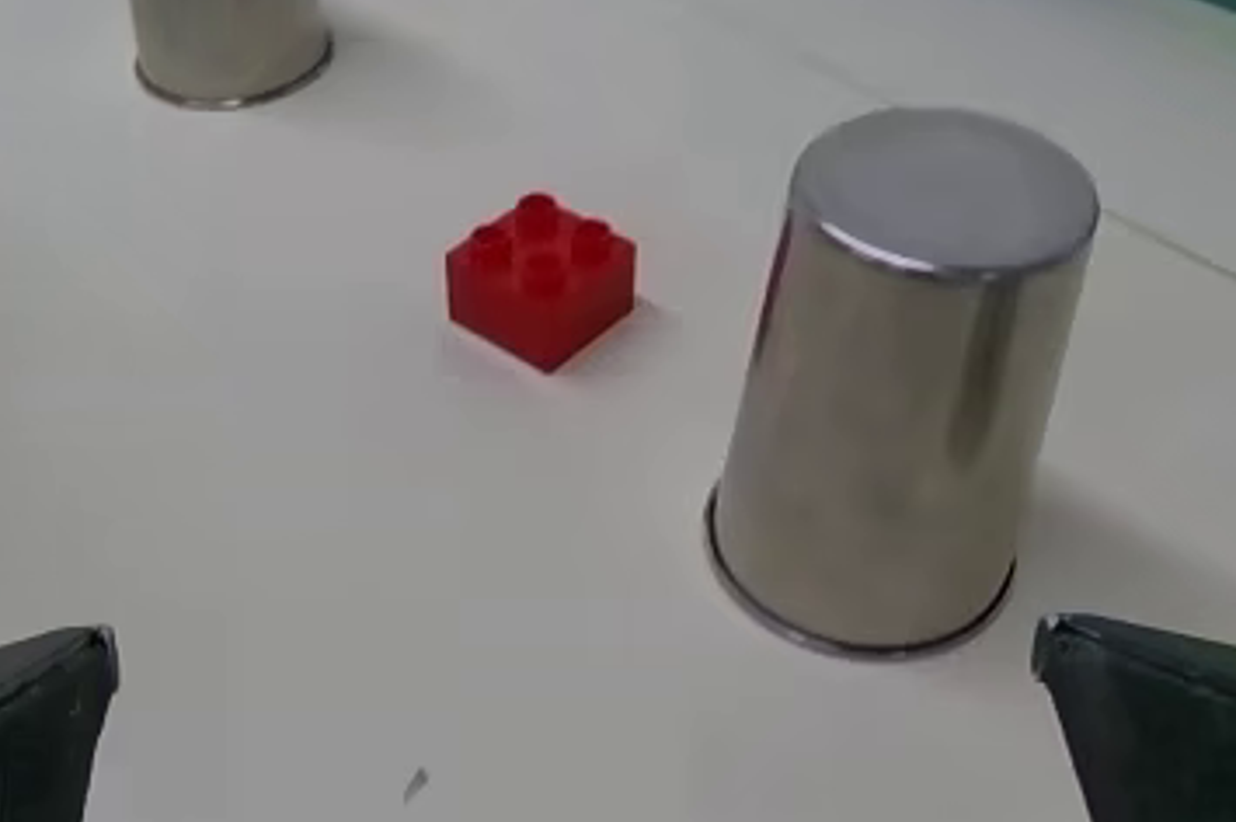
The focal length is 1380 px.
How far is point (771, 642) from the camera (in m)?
0.259
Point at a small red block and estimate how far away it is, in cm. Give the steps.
Position in the image: (541, 280)
Opposite edges: (468, 239), (618, 321)
Size in pixels = √((618 - 468)² + (321 - 239)²) = 171 px
Actual size ≈ 4.0 cm
Depth = focal length × actual size / size in pixels = 1380 × 4.0 / 171 = 32.3 cm
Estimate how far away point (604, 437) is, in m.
0.302
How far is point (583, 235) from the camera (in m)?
0.317
